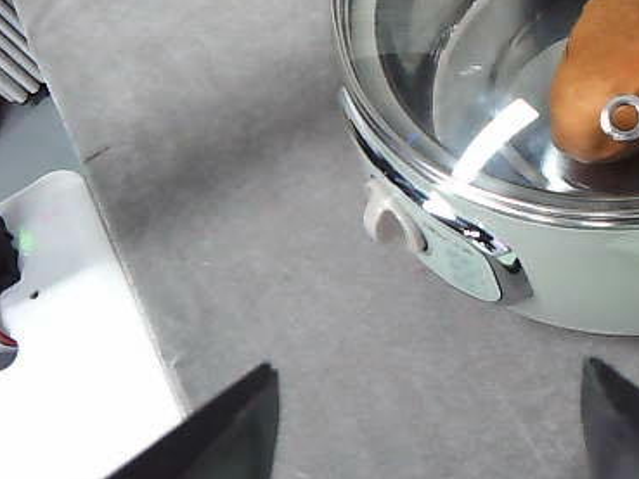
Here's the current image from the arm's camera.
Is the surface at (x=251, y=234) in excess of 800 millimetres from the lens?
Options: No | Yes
No
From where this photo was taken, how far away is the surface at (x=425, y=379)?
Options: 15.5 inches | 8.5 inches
15.5 inches
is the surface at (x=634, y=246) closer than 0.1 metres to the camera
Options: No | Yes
No
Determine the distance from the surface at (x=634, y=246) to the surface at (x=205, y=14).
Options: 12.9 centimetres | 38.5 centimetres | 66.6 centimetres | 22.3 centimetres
38.5 centimetres
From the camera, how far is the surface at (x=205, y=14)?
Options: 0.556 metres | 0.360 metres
0.556 metres
